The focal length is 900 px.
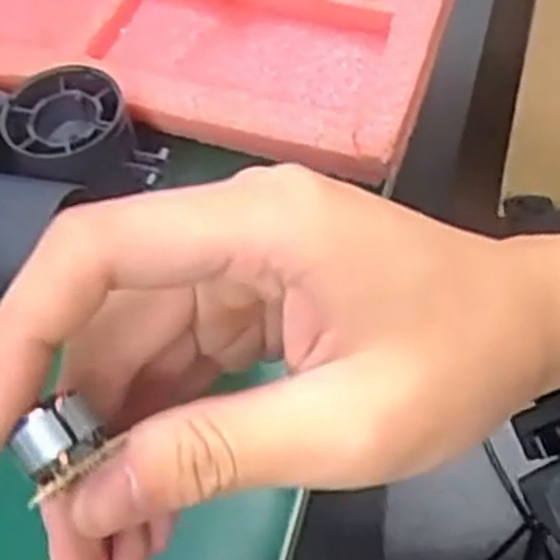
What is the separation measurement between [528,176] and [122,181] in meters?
0.245

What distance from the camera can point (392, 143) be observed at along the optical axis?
0.403m

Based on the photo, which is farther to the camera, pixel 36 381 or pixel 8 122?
pixel 8 122

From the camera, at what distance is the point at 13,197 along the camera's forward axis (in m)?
0.389

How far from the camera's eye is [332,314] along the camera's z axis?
0.199 metres

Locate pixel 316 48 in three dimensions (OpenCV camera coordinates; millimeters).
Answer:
(18, -119, 455)

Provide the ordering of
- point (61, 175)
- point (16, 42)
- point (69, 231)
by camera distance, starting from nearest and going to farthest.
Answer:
point (69, 231) → point (61, 175) → point (16, 42)

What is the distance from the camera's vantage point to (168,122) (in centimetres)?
43.3

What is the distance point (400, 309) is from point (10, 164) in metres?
0.254

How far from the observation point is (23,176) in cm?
39.7

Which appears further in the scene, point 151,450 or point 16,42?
point 16,42

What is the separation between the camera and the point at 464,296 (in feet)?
0.686

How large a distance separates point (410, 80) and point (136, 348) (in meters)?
0.252

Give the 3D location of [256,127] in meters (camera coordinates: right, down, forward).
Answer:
(-0.011, -0.070, 0.410)

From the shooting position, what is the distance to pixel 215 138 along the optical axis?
0.436 metres

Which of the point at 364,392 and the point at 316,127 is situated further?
the point at 316,127

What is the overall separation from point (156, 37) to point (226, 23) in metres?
0.039

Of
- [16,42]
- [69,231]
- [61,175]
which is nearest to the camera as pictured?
[69,231]

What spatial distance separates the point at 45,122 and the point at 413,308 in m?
0.272

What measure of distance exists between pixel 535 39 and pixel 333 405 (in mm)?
355

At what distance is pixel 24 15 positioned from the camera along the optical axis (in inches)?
19.09

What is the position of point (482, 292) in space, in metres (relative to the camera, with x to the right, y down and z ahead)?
(0.049, 0.003, 0.216)

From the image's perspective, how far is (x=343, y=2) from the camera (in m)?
0.450
